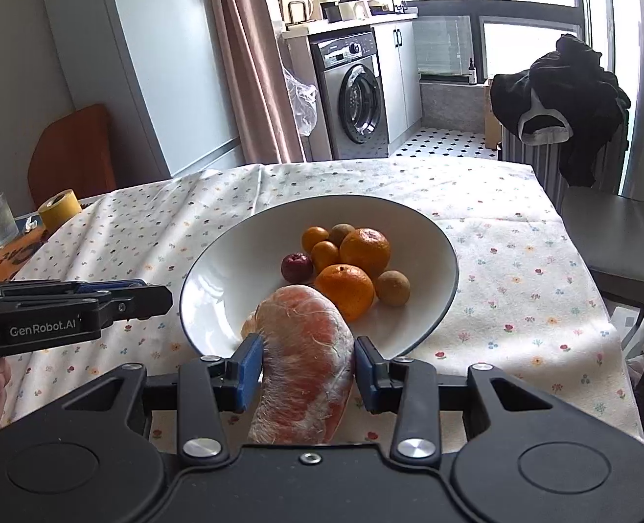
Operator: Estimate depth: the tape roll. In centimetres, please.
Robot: 51.9 cm.
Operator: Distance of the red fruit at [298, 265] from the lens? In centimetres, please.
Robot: 30.3 cm.
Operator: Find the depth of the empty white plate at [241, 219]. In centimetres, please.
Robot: I don't see an empty white plate.
